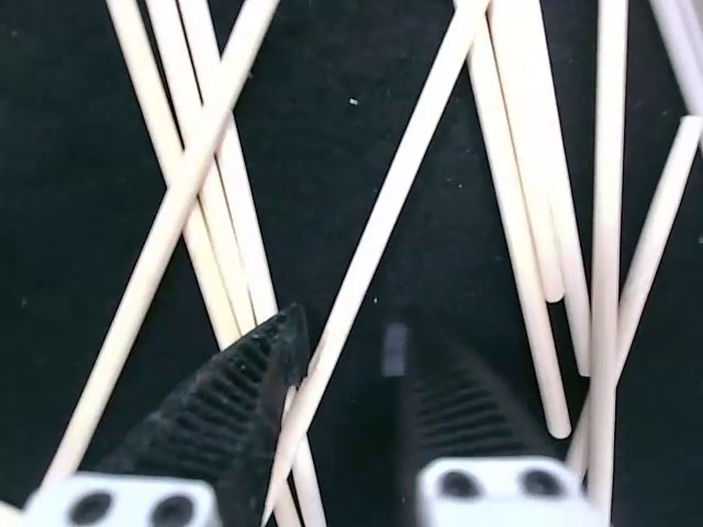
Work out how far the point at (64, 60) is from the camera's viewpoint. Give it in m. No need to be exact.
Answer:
about 0.11 m
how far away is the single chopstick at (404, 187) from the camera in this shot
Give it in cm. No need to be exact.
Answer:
about 12 cm
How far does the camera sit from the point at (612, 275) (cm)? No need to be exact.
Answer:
about 12 cm
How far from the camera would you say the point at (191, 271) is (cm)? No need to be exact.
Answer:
about 12 cm
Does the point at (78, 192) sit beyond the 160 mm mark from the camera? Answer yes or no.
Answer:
no
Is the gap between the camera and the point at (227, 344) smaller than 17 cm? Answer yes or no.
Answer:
yes
